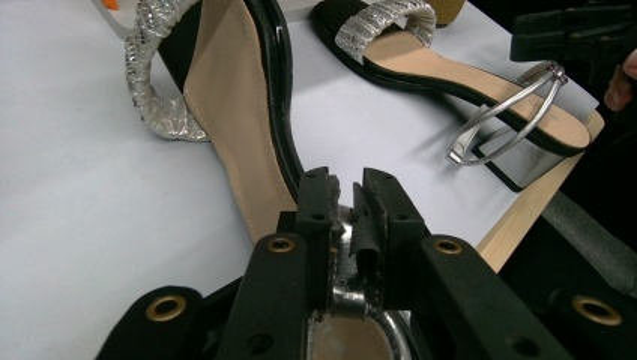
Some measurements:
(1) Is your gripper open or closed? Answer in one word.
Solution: Closed
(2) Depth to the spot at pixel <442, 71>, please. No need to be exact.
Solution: Estimated at 276mm.
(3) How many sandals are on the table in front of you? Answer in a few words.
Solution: Two sandals
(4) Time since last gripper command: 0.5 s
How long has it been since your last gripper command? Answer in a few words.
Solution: 0.5 s
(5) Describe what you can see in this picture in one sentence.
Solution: Two black sandals with tan insoles and sparkly silver straps rest on a white tabletop, with the black jaws of my gripper over the nearer one and part of another gripper at the upper right.
